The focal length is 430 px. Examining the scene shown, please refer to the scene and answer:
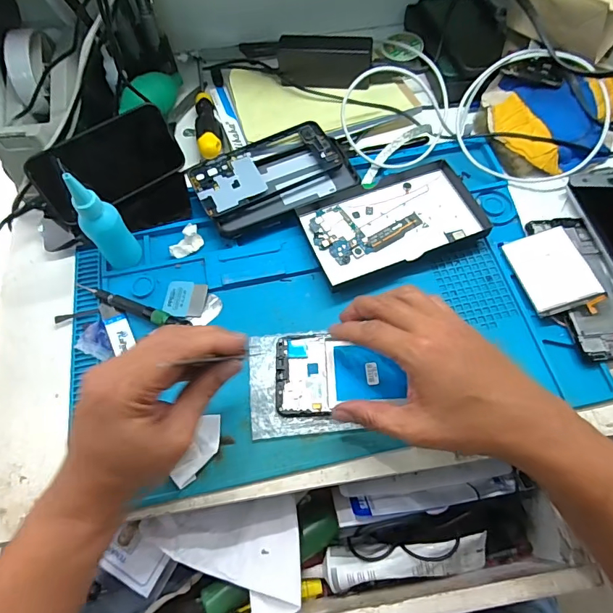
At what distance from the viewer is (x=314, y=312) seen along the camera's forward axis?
42.1 centimetres

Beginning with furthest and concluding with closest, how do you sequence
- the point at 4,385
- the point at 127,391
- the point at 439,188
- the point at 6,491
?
the point at 439,188 > the point at 4,385 > the point at 6,491 > the point at 127,391

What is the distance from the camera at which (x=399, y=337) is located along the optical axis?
12.12 inches

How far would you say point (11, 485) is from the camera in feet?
1.18

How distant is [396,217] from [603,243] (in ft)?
0.69

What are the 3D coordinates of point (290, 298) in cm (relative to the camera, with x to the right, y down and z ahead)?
(-1.6, -0.8, 43.2)

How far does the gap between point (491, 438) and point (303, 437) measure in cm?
15.4

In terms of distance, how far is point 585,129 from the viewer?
19.51 inches

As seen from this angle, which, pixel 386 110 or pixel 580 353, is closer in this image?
pixel 580 353

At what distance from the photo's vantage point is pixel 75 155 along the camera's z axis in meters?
0.47

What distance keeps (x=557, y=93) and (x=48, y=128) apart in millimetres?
568

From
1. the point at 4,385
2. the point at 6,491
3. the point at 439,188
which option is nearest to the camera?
the point at 6,491

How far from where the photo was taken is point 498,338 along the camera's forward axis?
0.41 m

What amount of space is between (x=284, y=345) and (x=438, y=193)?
243 mm

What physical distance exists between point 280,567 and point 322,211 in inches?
13.32

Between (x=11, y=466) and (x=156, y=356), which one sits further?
(x=11, y=466)

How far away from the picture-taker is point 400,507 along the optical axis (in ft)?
1.24

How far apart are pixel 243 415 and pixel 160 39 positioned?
1.571 ft

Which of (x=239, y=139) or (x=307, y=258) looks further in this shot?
(x=239, y=139)

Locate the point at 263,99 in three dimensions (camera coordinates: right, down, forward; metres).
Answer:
(-0.055, -0.263, 0.544)

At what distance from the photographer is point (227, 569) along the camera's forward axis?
36.6 centimetres

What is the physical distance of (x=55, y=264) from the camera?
0.46 metres

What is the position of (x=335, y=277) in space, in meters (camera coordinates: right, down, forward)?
(0.028, -0.028, 0.413)
